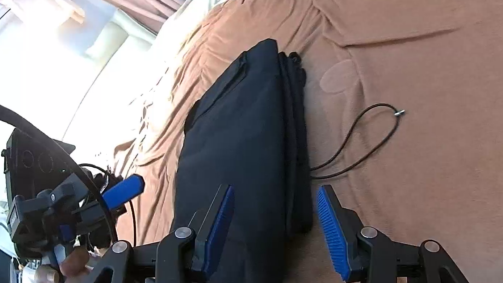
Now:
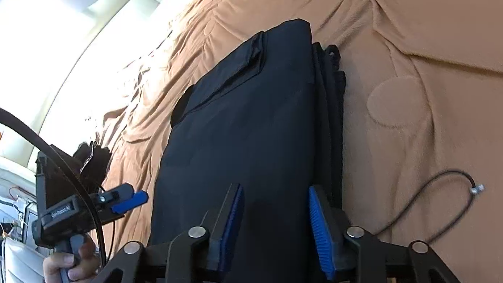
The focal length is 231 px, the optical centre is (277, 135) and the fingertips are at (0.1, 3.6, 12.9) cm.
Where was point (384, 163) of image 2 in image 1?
[333, 114]
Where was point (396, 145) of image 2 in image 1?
[340, 101]
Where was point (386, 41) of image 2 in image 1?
[331, 41]
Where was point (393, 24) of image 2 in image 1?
[336, 29]
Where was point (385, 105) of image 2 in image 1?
[331, 81]
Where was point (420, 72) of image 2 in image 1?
[353, 55]
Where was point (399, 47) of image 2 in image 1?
[339, 43]
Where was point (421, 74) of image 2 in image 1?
[353, 56]
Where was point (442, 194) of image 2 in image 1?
[375, 123]
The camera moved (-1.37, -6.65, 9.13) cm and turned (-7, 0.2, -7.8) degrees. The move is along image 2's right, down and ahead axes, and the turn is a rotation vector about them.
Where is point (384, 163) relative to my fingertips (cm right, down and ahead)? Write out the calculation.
Match in image 1: (333, 114)
Lens distortion: small
Without the rotation = (333, 114) rotated by (7, -0.2, 7.8) degrees = (337, 93)
Parallax in y = 93 - 163 = -70 px
Pixels from centre = 93 - 135 = -42 px
Depth = (focal length * move down - pixels from centre * move ahead) / parallax = (231 * (-6.65) - (-42) * 9.13) / (-70) = (-1536.15 - (-383.46)) / (-70) = -1152.69 / (-70) = 16.5 cm
Right of the camera ≈ 8.2 cm
Down from the camera ≈ 2.1 cm
Offset = (right, down, depth) - fingertips = (8.2, 2.1, 16.5) - (0.1, 3.6, 12.9) = (8.1, -1.5, 3.6) cm
Would the fingertips close on that exact spot? no
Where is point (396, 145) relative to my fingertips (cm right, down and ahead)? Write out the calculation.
Match in image 1: (340, 101)
Lens distortion: large, but it has little effect on this depth
Without the rotation = (340, 101) rotated by (7, -0.2, 7.8) degrees = (347, 81)
Parallax in y = 81 - 145 = -64 px
Pixels from centre = 81 - 135 = -54 px
Depth = (focal length * move down - pixels from centre * move ahead) / parallax = (231 * (-6.65) - (-54) * 9.13) / (-64) = (-1536.15 - (-493.02)) / (-64) = -1043.13 / (-64) = 16.3 cm
Right of the camera ≈ 9.2 cm
Down from the camera ≈ 0.8 cm
Offset = (right, down, depth) - fingertips = (9.2, 0.8, 16.3) - (0.1, 3.6, 12.9) = (9.1, -2.8, 3.4) cm
Would the fingertips close on that exact spot? no
